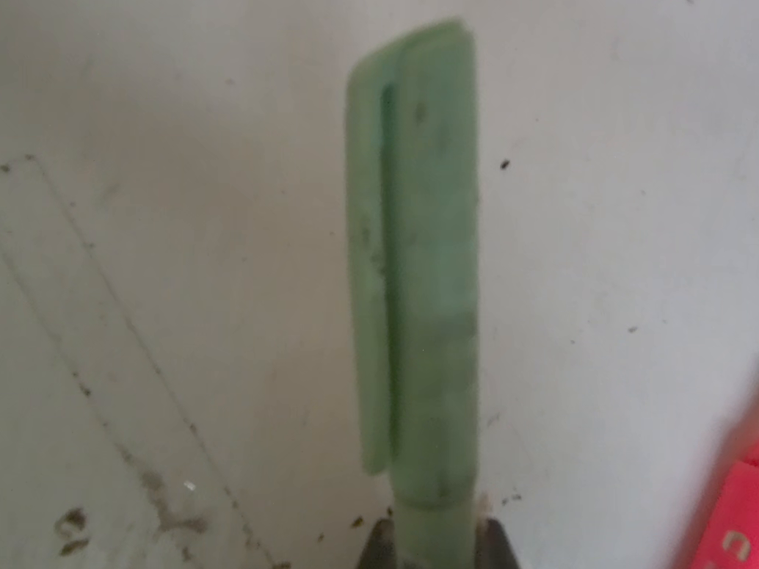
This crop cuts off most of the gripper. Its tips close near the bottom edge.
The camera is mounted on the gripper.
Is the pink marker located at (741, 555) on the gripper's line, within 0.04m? No
